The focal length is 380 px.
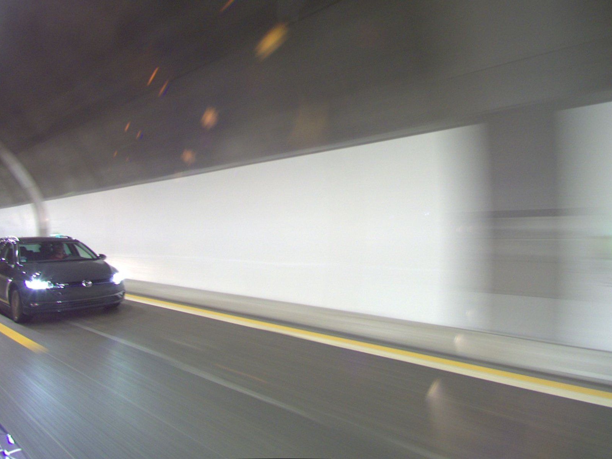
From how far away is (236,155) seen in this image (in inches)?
348

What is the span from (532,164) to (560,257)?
4.20ft

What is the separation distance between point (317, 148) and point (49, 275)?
19.7ft

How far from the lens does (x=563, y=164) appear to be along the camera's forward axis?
5272 millimetres

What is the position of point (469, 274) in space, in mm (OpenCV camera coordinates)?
(2500, 668, 6015)

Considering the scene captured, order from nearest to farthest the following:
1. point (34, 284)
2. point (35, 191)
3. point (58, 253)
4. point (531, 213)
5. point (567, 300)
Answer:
1. point (567, 300)
2. point (531, 213)
3. point (34, 284)
4. point (58, 253)
5. point (35, 191)

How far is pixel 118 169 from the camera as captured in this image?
12142 millimetres

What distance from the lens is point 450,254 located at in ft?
20.4

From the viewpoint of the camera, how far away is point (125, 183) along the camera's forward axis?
12.3 meters

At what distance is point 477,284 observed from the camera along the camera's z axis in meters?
5.91

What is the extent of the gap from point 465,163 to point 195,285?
7.14 meters

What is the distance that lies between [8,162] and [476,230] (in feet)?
65.2

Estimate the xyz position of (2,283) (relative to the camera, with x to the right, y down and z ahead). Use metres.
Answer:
(-5.92, 1.03, 7.13)

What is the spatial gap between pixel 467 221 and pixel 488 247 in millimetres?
476

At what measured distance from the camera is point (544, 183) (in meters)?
5.43

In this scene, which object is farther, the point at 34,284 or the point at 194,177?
the point at 194,177

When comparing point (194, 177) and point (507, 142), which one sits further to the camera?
point (194, 177)

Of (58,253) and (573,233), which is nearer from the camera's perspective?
(573,233)

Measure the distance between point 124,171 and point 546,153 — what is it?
37.1 feet

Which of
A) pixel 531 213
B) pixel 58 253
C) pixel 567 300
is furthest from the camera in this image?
pixel 58 253

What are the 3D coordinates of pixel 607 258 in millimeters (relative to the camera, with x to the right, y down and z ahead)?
(3791, 357, 5034)

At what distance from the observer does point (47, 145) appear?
1387 centimetres

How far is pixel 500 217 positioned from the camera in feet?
19.1
